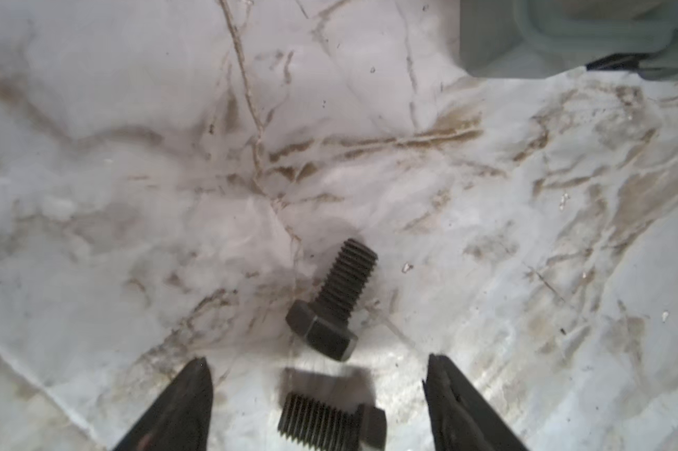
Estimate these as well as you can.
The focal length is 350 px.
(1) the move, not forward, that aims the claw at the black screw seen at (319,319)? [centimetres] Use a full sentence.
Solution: Lining up the fingers on the black screw seen at (319,319) means moving them 0.1cm to the left and 0.4cm up.
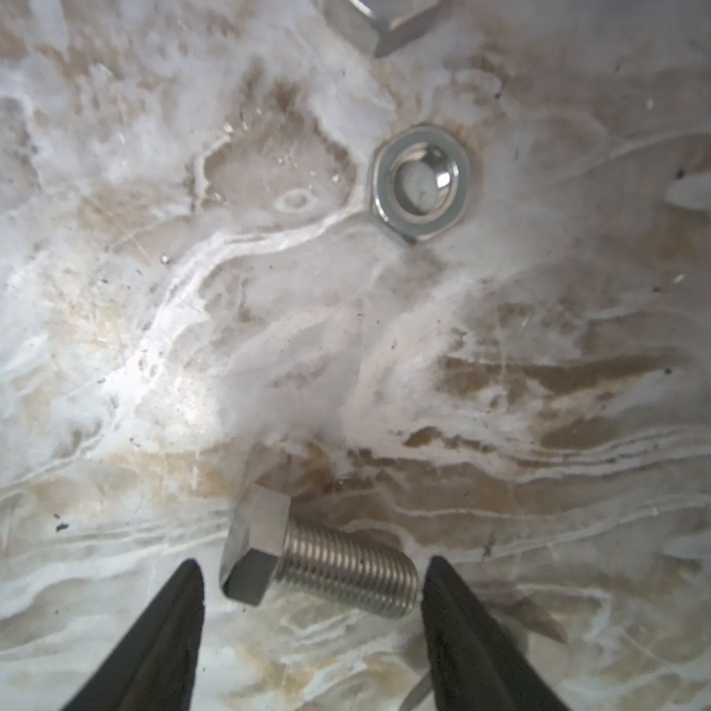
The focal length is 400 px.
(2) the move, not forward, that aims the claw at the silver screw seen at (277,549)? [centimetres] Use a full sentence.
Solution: Lining up the fingers on the silver screw seen at (277,549) means moving them 0.9cm to the left and 1.1cm up.
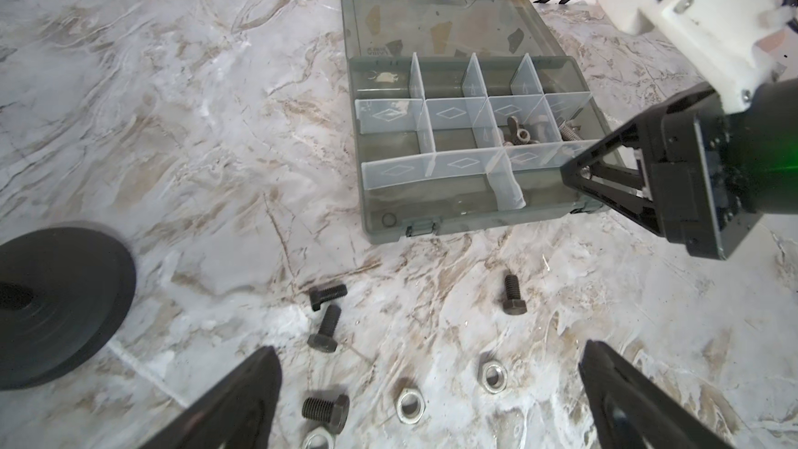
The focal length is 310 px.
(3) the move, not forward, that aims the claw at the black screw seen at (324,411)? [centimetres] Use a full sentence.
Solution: Lining up the fingers on the black screw seen at (324,411) means moving them 8.4cm to the left and 16.7cm down.
